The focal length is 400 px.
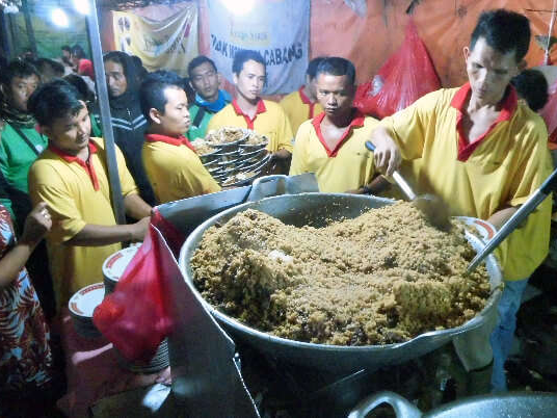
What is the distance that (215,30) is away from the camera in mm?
5922

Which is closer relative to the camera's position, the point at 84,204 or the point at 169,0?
the point at 84,204

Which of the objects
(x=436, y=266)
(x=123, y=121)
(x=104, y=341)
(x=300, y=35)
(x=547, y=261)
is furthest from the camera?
(x=300, y=35)

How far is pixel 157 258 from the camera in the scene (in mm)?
1308

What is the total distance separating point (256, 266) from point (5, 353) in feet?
5.54

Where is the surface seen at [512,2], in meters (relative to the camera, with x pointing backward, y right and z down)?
(-3.60, 2.13, -1.88)

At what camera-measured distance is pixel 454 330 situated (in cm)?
78

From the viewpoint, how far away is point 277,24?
226 inches

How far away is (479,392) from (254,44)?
5589 mm

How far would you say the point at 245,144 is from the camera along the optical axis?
287 centimetres

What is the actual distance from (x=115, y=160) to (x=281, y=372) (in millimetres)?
1781

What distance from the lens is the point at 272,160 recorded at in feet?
12.3

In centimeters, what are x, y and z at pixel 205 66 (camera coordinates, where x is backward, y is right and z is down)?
(-456, -82, -161)

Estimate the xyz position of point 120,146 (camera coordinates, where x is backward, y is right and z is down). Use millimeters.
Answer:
(-3773, -1465, -582)

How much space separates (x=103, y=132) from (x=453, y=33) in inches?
152

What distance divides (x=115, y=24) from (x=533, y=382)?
7.65 meters

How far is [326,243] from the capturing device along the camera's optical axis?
1.34m

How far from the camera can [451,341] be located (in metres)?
1.03

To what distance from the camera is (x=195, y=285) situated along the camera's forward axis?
115 cm

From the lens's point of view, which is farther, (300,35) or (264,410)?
(300,35)

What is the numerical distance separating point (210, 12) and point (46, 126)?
4271 mm

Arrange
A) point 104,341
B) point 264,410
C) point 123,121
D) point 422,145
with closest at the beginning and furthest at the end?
point 264,410, point 104,341, point 422,145, point 123,121

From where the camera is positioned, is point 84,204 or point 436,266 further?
point 84,204
